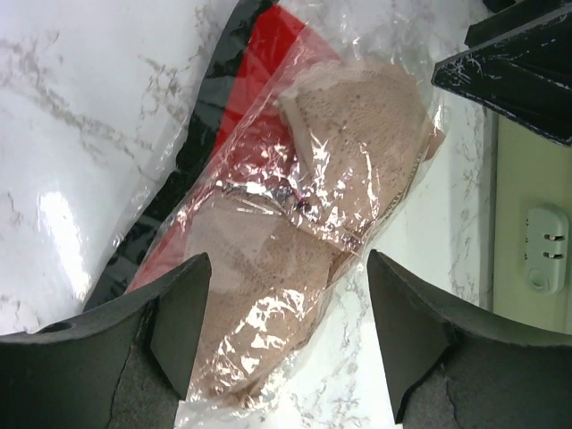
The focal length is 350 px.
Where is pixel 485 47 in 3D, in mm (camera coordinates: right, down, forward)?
(99, -86, 177)

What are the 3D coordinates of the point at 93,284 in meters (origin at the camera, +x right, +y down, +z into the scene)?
(-0.125, 0.044, 0.221)

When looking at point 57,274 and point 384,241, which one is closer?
point 57,274

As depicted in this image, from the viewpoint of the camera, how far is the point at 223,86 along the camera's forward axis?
0.739ft

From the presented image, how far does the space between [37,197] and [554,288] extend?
0.389 m

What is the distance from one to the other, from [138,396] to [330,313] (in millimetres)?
244

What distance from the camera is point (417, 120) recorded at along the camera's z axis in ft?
0.823

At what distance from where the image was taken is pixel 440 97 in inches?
12.52

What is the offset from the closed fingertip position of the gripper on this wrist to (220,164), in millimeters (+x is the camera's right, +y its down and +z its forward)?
(-44, -52, 75)

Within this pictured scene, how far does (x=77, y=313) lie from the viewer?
21.9 centimetres

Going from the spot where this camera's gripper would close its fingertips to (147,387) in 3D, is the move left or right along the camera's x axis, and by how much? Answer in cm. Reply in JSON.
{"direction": "left", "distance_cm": 3.4}

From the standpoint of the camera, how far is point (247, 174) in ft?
0.743

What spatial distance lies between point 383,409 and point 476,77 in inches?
13.12

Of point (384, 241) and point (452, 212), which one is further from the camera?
point (452, 212)

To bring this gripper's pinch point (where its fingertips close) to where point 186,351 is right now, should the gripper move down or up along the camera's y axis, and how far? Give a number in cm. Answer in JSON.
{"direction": "down", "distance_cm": 2.7}

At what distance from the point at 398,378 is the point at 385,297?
26mm

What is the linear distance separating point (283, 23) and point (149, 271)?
18.3 cm

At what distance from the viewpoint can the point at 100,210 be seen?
21.4cm

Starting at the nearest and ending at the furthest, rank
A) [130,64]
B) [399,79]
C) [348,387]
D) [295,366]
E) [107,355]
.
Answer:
[107,355], [130,64], [399,79], [295,366], [348,387]

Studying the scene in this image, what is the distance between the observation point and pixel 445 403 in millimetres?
75

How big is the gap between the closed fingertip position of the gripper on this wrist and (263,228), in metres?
0.084

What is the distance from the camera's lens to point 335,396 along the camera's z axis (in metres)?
0.333

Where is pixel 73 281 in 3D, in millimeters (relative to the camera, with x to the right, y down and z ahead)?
(-135, 41, 215)

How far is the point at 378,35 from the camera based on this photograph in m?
0.277

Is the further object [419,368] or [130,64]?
[130,64]

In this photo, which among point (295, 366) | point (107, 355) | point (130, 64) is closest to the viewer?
point (107, 355)

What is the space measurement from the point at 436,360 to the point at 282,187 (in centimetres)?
16.3
